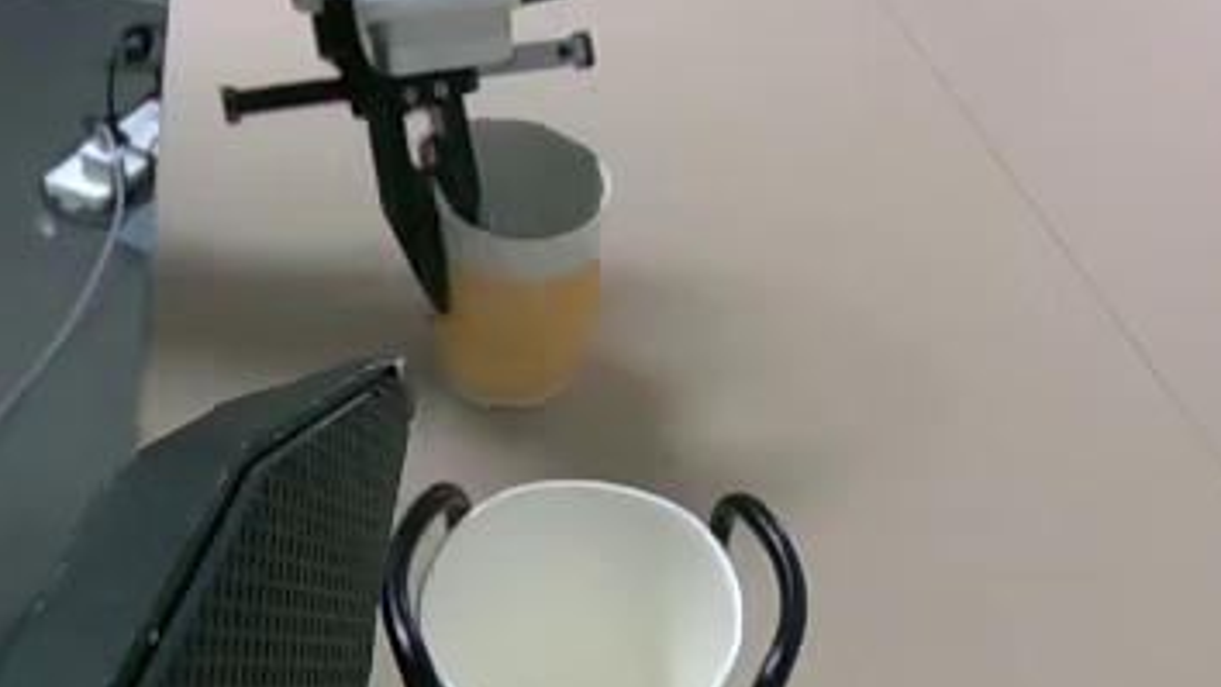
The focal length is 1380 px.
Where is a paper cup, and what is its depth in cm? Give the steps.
Pixel: (515, 329)
Opposite edges: (517, 406), (524, 123)
Apparent size = √((524 - 517)² + (406 - 123)²) = 283 px
Real size ≈ 10.0 cm
Distance from the camera = focal length × real size / apparent size = 1380 × 10.0 / 283 = 48.8 cm
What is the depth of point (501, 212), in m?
0.490
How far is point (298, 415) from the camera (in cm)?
8.6
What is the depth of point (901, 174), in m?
0.653
